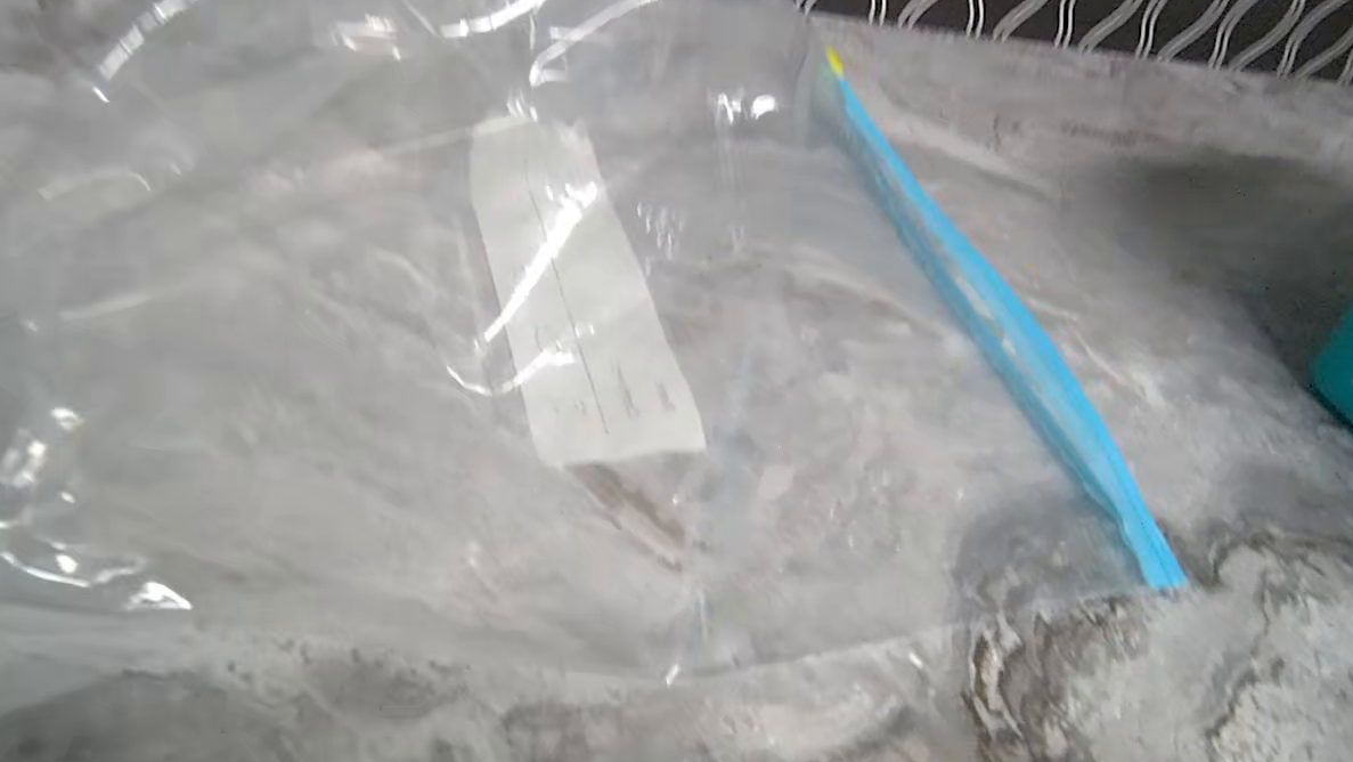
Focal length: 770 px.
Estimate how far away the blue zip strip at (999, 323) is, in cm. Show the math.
Physical size ≈ 22.1 cm
Endpoints: (842, 104), (1186, 583)
Apparent size = sqrt((1186 - 842)^2 + (583 - 104)^2) = 590 px
Depth = focal length * physical size / apparent size = 770 * 22.1 / 590 = 28.8 cm
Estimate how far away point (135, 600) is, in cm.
16.0
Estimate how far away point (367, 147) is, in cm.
26.6
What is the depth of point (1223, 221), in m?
0.40
